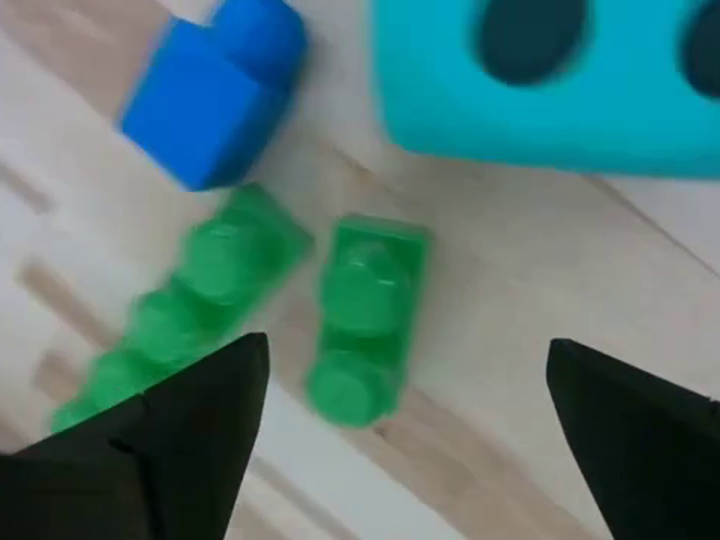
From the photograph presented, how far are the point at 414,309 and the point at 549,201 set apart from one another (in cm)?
5.7

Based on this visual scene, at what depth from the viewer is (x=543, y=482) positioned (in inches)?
7.04

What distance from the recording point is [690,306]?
151 millimetres

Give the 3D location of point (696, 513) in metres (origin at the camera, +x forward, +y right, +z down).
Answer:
(0.065, 0.046, 0.033)

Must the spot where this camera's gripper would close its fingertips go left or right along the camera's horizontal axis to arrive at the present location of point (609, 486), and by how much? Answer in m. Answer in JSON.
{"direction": "right", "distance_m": 0.032}

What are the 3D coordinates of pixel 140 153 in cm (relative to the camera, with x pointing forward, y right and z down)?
(18.1, -8.2, -4.3)

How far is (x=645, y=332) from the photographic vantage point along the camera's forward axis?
15.6 centimetres

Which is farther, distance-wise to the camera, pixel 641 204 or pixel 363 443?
pixel 363 443

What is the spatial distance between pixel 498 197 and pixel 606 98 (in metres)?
0.086

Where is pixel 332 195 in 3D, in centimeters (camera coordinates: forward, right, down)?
(16.8, -1.0, -2.6)

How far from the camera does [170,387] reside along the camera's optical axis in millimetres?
77

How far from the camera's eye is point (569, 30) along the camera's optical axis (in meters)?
0.069

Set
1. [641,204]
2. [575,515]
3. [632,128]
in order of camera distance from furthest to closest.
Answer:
[575,515], [641,204], [632,128]

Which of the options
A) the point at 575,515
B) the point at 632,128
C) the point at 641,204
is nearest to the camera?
the point at 632,128

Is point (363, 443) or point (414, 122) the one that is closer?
point (414, 122)

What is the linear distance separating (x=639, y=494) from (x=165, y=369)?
0.468 feet

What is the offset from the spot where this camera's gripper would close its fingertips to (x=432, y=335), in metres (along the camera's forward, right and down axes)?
(0.065, 0.015, 0.004)

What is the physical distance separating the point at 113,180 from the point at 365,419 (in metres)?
0.131

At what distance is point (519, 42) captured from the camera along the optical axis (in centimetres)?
7.1

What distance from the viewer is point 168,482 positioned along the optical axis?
0.064 metres

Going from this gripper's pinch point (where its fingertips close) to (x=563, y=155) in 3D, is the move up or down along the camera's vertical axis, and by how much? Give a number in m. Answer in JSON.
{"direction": "up", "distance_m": 0.037}

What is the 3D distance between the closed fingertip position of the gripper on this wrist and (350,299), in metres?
0.032

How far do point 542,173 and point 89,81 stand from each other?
163 mm

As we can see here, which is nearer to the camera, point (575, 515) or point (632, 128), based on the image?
point (632, 128)

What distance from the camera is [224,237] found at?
14.3cm

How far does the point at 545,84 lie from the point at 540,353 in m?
0.115

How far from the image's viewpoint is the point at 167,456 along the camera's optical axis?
0.209 ft
